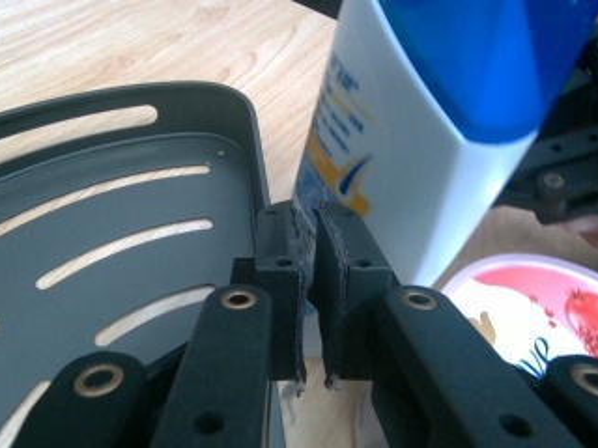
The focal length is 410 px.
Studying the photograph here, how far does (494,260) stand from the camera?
5.67 inches

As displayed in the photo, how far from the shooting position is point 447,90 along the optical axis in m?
0.10

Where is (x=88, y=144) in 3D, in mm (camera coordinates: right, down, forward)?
(-121, -46, 223)

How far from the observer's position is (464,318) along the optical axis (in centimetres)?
6.9

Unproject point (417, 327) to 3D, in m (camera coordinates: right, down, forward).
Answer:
(0.019, 0.016, 0.066)

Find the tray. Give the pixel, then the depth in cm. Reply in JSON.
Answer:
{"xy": [105, 215], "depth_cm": 20.4}

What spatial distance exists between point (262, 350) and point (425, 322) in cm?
2.7

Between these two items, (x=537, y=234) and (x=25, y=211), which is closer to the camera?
(x=25, y=211)

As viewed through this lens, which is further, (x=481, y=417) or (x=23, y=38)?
(x=23, y=38)

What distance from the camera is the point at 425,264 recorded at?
0.398 ft

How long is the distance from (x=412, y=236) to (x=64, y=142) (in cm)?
19.2

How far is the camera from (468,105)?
3.71 inches

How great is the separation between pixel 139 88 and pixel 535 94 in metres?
0.19

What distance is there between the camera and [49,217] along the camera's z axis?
0.20m

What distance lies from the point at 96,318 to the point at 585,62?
22.1cm

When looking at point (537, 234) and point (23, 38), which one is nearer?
point (537, 234)

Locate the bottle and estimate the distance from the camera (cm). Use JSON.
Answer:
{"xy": [395, 157], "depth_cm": 11.2}

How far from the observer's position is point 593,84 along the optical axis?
15.5cm

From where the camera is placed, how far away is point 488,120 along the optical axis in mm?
95
